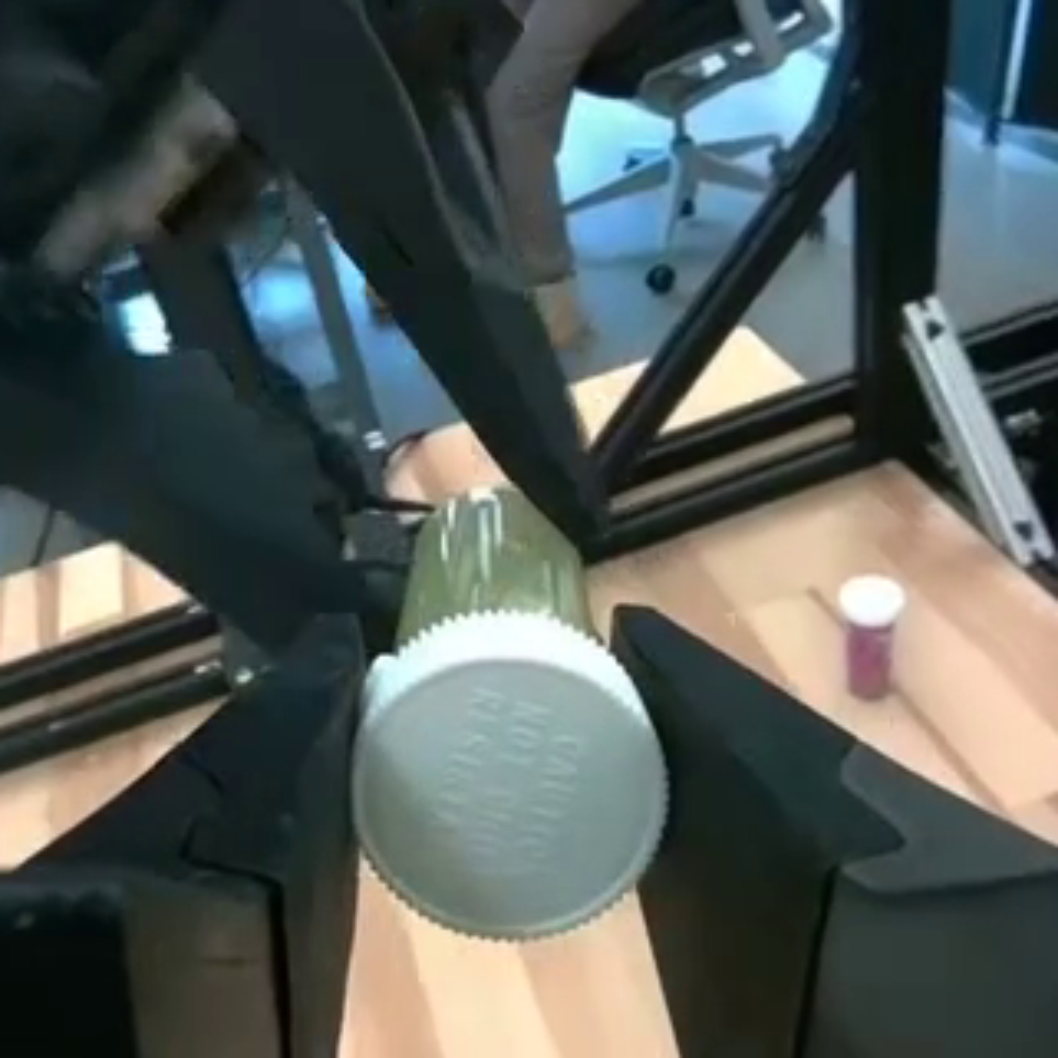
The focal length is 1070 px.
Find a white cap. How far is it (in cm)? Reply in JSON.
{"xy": [509, 766], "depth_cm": 8.5}
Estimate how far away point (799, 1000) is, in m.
0.06
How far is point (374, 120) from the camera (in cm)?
12.6
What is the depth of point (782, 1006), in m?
0.07
